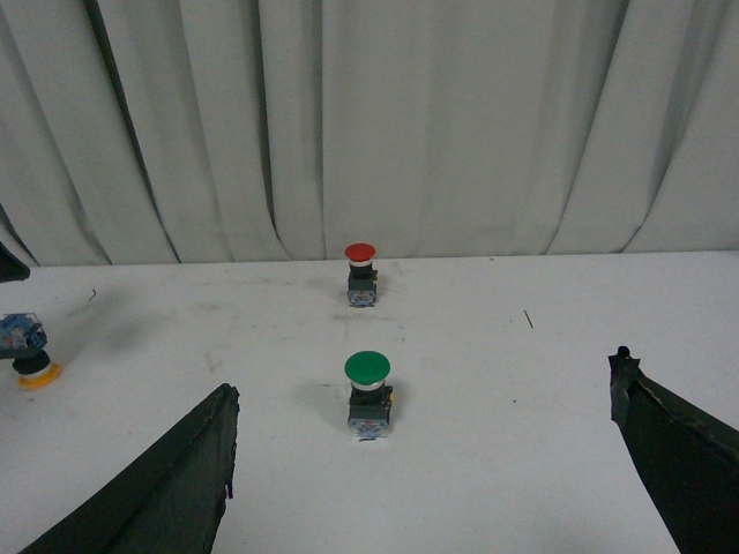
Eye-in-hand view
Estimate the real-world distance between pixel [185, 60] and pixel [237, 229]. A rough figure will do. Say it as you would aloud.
twenty-three centimetres
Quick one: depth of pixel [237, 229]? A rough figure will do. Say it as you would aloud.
sixty-seven centimetres
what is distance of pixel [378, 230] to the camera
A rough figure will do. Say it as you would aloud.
sixty-seven centimetres
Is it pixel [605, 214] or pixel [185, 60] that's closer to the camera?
pixel [185, 60]
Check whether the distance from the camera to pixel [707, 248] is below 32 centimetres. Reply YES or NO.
NO
